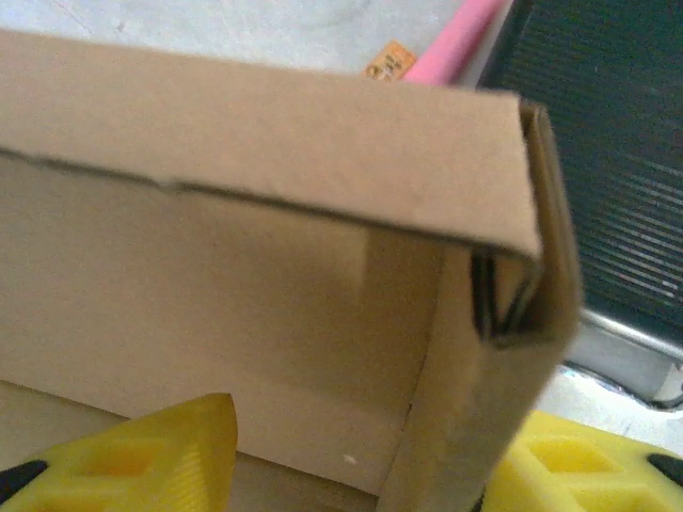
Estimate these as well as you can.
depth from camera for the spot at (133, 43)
~15.2in

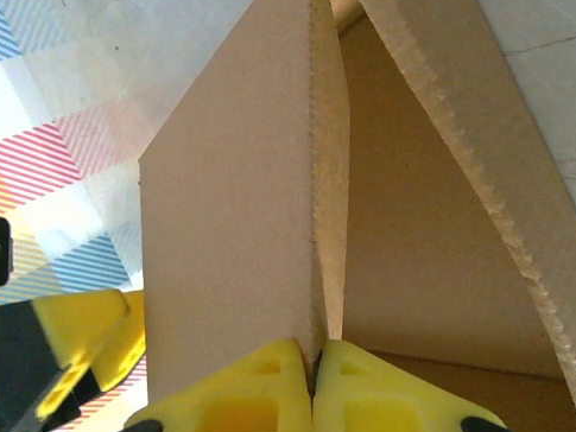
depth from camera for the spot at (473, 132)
~4.0in

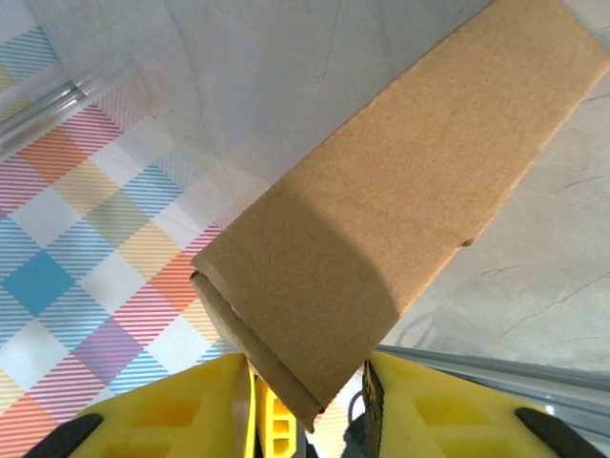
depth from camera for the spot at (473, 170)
~3.9in

